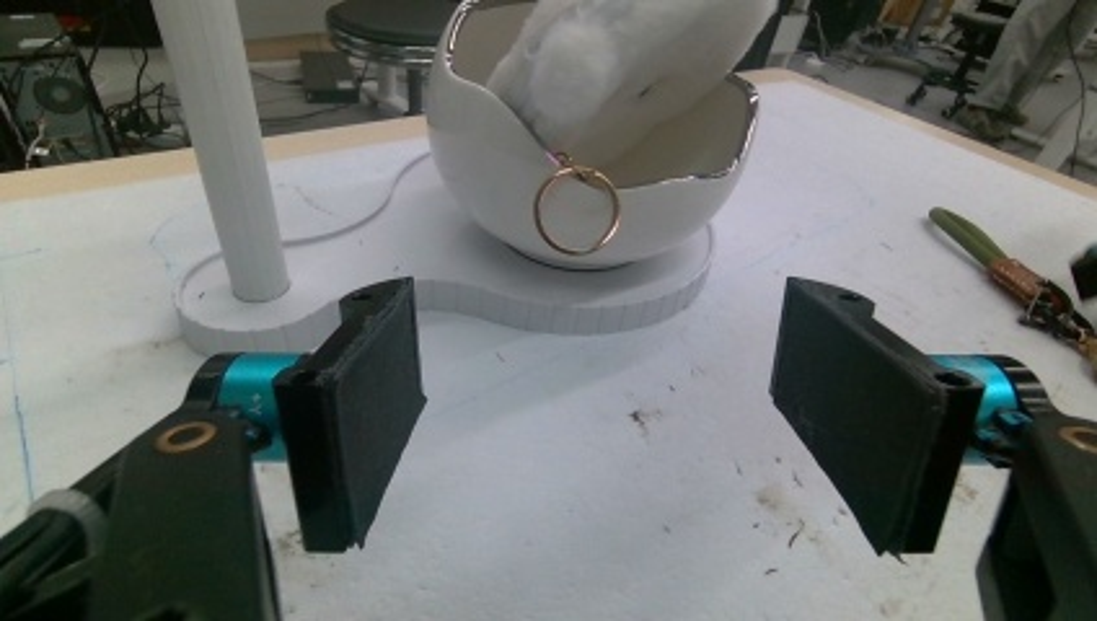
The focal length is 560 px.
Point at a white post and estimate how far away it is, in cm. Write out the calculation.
Location: (223, 122)
Edges: (198, 154), (260, 138)
Size in the image = √((260 − 198)² + (154 − 138)²) = 64 px
Physical size ≈ 1.9 cm
Distance = focal length × physical size ÷ size in the image = 560 × 1.9 ÷ 64 = 16.6 cm
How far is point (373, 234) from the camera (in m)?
0.254
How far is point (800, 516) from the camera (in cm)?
18.5
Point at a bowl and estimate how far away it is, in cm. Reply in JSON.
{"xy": [588, 213], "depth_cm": 19.8}
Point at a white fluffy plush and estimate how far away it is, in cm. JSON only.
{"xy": [611, 63], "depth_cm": 16.7}
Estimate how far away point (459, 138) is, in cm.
20.8
